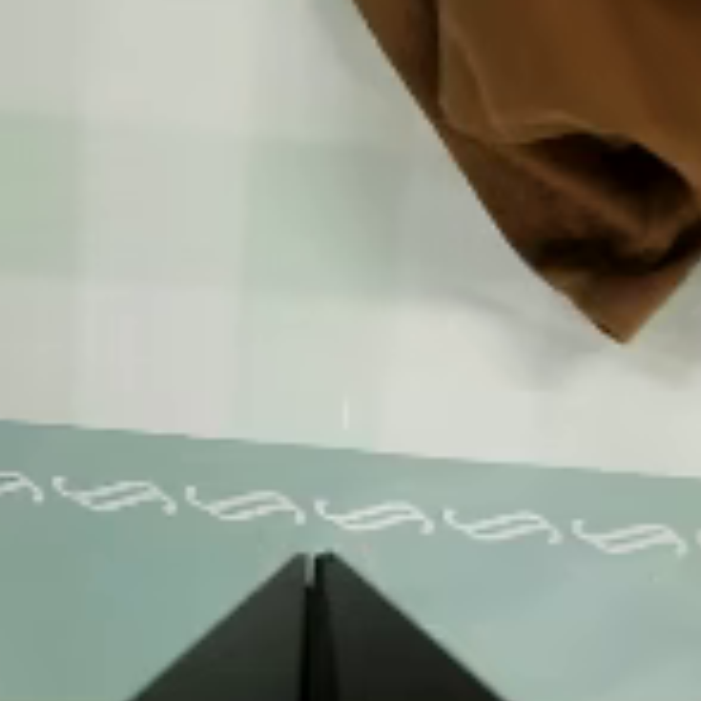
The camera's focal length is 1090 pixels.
The distance between the lens and the spot at pixel (445, 298) is 29.6 centimetres.
From the viewpoint of this photo, the spot at pixel (135, 236) is 28.5 centimetres away.
The camera sees the spot at pixel (69, 360) at a depth of 29.5 centimetres.
The spot at pixel (35, 45) is at a depth of 26.8 centimetres.
distance from the spot at pixel (69, 360) to the spot at pixel (293, 54) is roughly 10.1 centimetres
From where the picture was taken, the spot at pixel (102, 355) is about 29.5 centimetres away.
